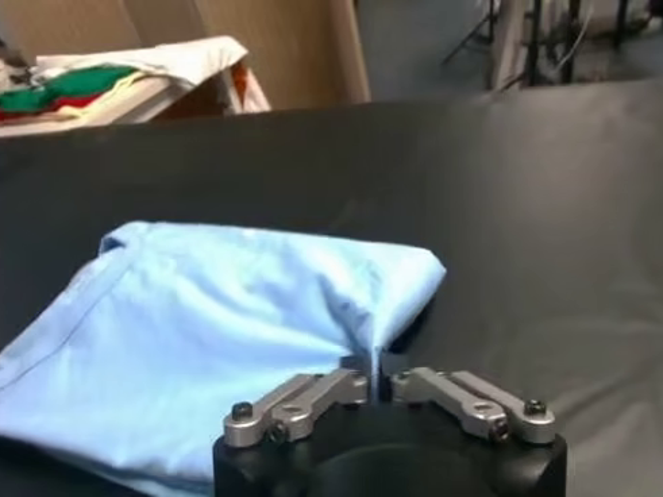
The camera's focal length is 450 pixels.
[INFO] depth of the spot at pixel (168, 83): 38.4 in.
[INFO] depth of the spot at pixel (231, 177): 19.0 in.
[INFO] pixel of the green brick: Not in this picture.
